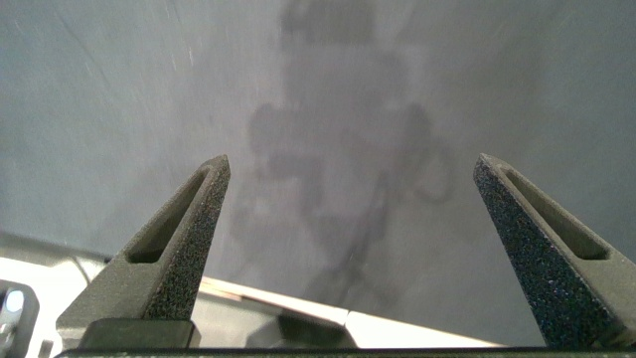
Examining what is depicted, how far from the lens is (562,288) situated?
0.077 m

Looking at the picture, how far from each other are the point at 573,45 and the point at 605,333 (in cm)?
21.1

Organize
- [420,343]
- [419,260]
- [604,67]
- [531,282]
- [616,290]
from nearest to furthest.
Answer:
[616,290] < [531,282] < [604,67] < [419,260] < [420,343]

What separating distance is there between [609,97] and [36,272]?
56.6 centimetres

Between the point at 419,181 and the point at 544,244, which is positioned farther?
the point at 419,181

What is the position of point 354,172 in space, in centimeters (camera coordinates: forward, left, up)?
(25.1, -2.5, 0.5)

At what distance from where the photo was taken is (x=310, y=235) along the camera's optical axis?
280 mm

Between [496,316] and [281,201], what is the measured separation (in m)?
0.249

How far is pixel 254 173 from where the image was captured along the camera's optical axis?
25.3cm

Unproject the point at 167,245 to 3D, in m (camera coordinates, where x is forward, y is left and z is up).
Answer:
(0.082, 0.039, -0.017)

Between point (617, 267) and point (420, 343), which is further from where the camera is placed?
point (420, 343)

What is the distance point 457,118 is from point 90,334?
0.761 feet

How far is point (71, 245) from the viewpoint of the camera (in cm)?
28.9

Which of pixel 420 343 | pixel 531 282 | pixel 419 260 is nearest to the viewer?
pixel 531 282

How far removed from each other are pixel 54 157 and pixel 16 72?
64mm

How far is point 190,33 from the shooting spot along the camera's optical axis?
206 millimetres

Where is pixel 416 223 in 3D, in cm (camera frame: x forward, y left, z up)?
(27.2, -8.0, -3.7)

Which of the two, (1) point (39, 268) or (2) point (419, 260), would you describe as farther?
(1) point (39, 268)

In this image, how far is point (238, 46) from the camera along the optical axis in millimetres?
210

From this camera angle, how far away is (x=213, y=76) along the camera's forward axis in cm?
21.9

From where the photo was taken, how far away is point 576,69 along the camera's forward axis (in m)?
0.213

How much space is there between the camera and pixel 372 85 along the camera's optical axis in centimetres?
22.0
